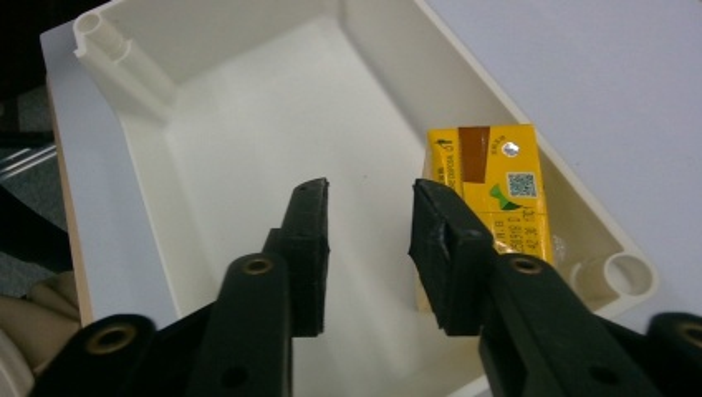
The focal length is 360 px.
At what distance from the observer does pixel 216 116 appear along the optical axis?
286 millimetres

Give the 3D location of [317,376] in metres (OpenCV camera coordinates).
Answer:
(-0.020, 0.105, 0.210)

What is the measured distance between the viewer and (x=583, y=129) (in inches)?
9.65

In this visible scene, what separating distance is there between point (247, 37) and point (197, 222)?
0.155m

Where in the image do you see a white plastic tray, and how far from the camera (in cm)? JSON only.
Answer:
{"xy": [206, 50], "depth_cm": 28.5}

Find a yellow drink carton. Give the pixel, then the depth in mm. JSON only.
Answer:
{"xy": [497, 187], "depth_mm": 127}

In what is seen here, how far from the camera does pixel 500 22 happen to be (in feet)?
0.941

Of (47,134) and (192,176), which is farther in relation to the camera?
(47,134)

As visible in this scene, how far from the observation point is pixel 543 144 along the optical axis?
0.160m

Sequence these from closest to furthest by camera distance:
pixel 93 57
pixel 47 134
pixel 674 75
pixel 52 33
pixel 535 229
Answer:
pixel 535 229
pixel 93 57
pixel 674 75
pixel 52 33
pixel 47 134

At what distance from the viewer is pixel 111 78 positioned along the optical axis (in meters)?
0.241

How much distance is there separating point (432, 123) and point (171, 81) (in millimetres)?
210

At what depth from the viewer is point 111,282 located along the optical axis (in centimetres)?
25.0

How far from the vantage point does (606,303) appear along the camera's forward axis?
0.136m

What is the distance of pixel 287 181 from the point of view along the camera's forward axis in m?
0.258

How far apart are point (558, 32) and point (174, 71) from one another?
0.302 meters

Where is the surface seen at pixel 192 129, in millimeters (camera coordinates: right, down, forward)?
(-125, -54, 284)

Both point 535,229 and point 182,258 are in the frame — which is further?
point 182,258

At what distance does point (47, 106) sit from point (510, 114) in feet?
4.457
